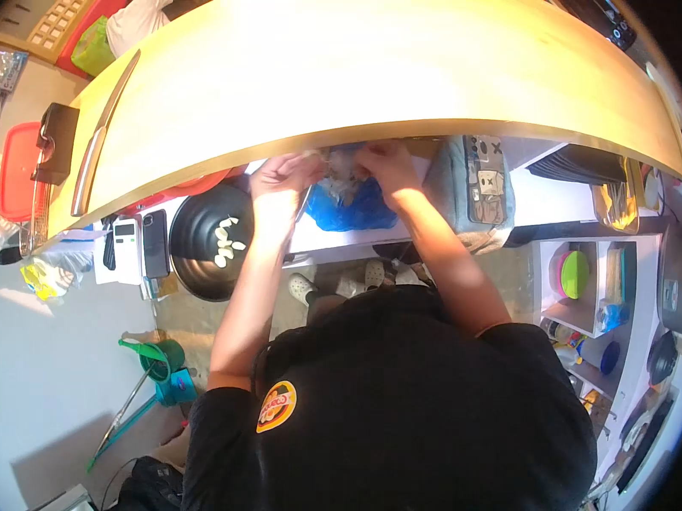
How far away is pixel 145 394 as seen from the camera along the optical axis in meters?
1.168

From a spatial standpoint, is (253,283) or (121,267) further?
(121,267)

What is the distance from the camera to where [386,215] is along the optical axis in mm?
393

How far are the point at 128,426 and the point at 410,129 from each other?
74.33 inches

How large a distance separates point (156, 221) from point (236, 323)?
365 mm

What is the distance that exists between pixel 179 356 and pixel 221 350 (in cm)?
158.0

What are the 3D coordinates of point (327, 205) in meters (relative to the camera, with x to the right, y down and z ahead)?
(-0.021, -0.081, 0.415)

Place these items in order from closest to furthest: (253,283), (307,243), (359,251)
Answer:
(253,283) → (307,243) → (359,251)

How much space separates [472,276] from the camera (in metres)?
0.296

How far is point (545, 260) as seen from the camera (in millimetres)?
1136

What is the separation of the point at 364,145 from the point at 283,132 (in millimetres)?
146

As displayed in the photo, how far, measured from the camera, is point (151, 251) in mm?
471

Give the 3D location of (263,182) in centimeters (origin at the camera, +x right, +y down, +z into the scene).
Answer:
(-8.8, -8.6, 28.6)

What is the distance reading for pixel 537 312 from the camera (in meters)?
1.192

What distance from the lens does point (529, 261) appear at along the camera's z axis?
1244 millimetres

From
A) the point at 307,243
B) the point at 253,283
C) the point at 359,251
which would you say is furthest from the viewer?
the point at 359,251

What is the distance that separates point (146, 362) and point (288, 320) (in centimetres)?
114.5

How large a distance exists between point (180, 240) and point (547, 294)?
1.673 m

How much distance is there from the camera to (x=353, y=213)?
402mm

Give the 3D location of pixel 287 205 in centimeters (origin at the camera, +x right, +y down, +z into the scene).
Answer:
(-5.9, -5.6, 28.6)

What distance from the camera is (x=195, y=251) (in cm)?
44.5
